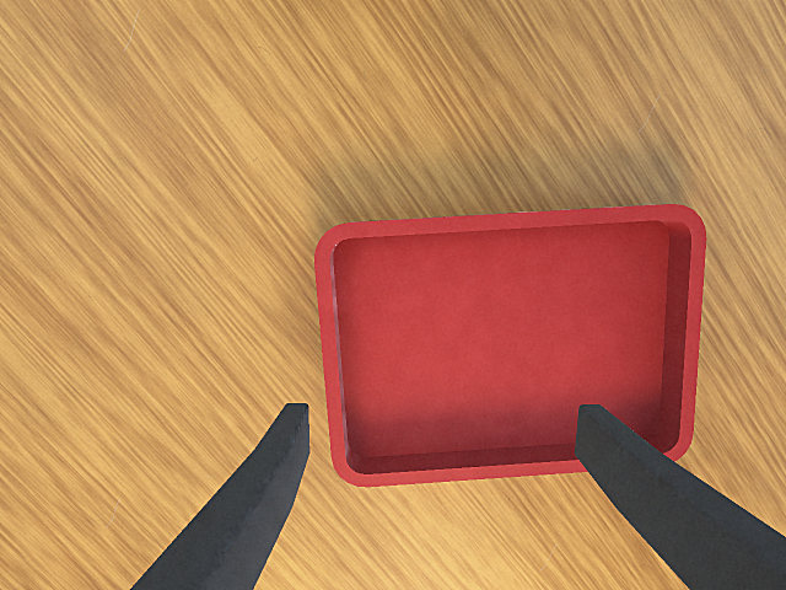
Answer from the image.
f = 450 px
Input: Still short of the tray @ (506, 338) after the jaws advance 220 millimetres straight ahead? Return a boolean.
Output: False
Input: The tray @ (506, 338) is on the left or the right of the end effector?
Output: My answer: right.
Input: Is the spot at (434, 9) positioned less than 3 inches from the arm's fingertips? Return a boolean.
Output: False
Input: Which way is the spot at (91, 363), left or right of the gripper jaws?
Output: Left, no doubt.
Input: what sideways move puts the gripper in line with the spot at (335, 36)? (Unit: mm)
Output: 39 millimetres to the left, approximately.
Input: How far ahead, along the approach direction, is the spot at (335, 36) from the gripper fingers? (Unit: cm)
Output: Roughly 11.4 centimetres.
